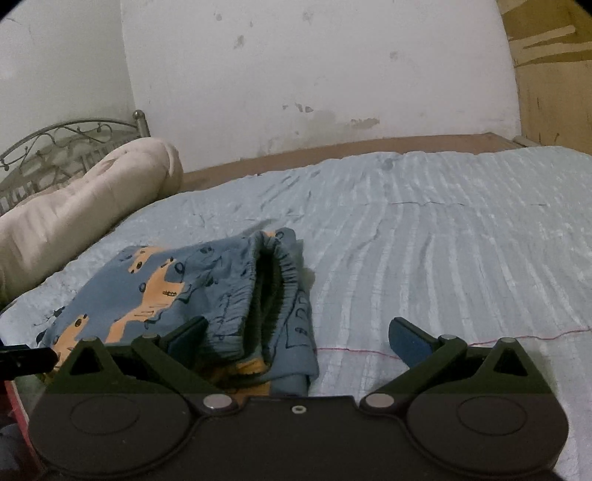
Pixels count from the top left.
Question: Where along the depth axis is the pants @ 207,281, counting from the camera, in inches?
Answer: Roughly 7.3 inches

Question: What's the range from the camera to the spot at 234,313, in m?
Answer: Roughly 0.136 metres

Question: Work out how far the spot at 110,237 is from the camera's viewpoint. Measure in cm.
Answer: Roughly 55.0 centimetres

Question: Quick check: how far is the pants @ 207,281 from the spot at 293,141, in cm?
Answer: Roughly 135.7 centimetres

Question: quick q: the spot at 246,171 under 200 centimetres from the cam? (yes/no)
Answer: Yes

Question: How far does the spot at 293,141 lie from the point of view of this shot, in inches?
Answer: Roughly 54.7 inches

